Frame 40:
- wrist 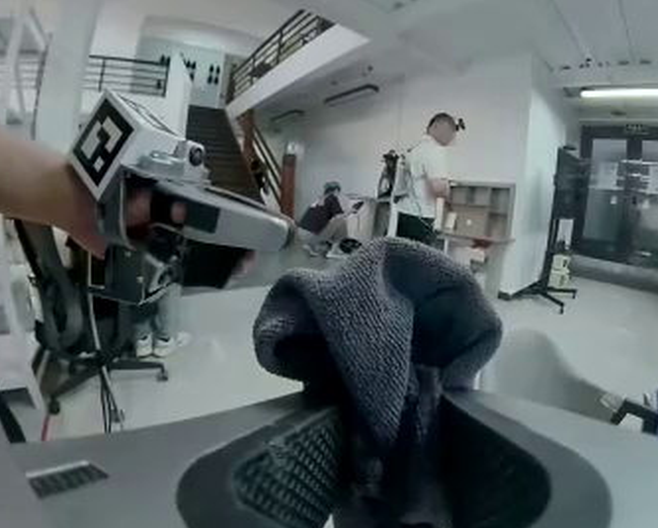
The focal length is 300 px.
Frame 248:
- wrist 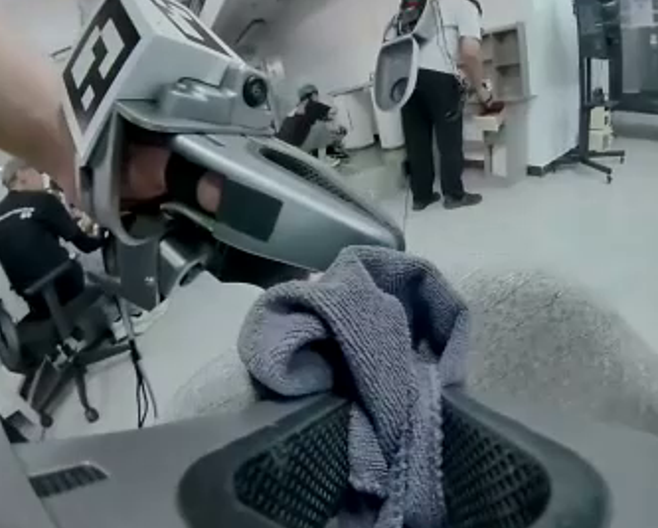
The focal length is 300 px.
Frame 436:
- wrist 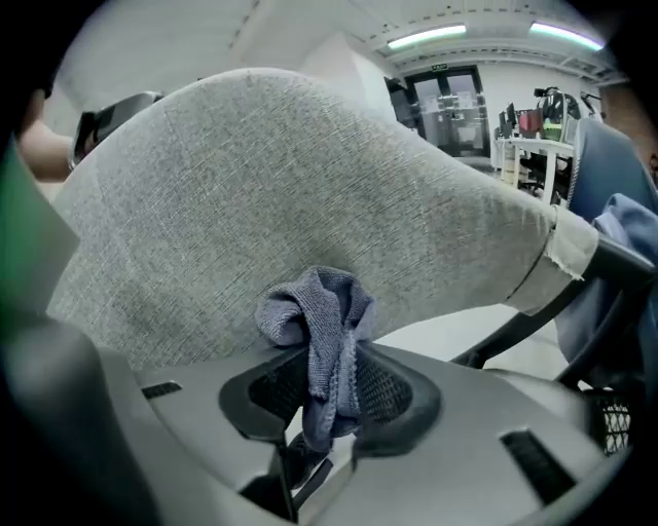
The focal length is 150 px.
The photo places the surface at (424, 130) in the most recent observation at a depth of 3.12 metres.
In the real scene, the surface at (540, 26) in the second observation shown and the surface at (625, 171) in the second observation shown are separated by 1.54 metres, point to point.
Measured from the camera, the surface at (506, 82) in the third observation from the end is 2.66 metres away.
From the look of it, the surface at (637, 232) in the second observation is 1.15 metres from the camera.
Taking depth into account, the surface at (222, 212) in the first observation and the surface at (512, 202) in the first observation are 3.31 metres apart.
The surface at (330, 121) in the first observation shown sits 5.41 metres from the camera.
